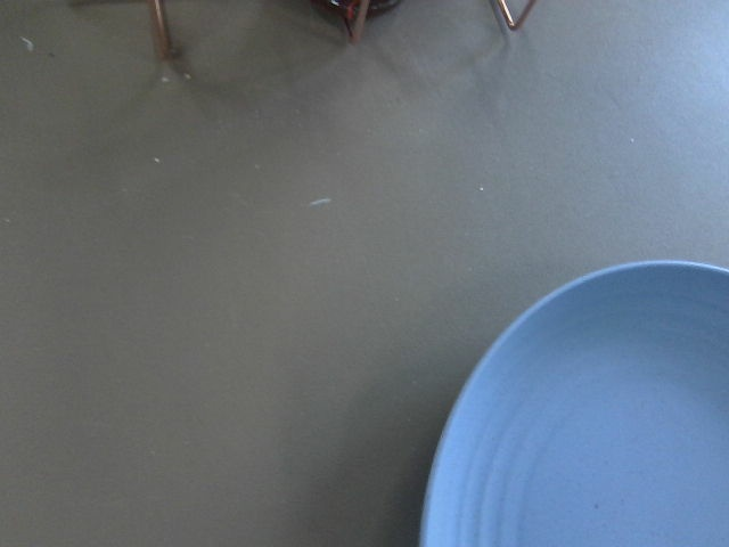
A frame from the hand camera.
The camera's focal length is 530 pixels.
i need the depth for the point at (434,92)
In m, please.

0.262 metres

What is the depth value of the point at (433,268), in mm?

232 millimetres

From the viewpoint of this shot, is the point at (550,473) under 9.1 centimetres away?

no

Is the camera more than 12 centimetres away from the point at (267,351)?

yes

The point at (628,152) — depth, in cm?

27.2 centimetres

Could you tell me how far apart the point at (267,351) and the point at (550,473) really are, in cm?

12.3 centimetres

